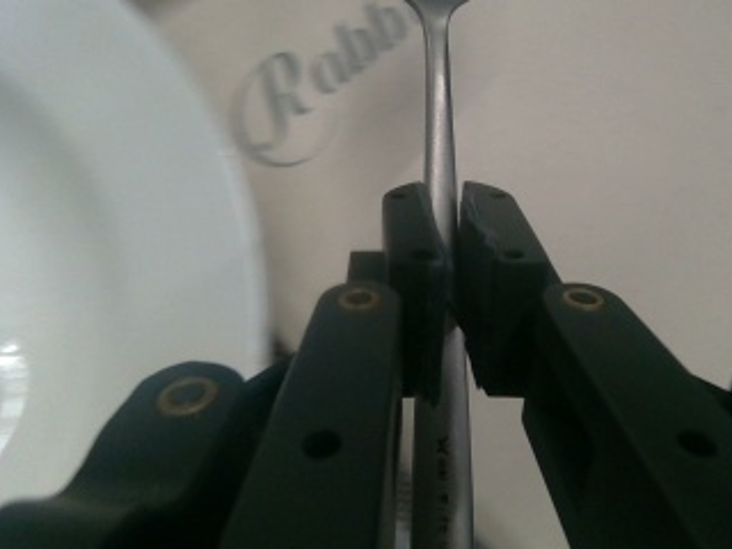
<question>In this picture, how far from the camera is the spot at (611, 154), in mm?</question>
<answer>about 165 mm</answer>
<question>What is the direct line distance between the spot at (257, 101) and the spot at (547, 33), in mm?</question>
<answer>about 104 mm</answer>
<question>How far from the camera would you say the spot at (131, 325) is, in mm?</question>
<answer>about 114 mm</answer>
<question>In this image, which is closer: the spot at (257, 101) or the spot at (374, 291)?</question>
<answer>the spot at (374, 291)</answer>
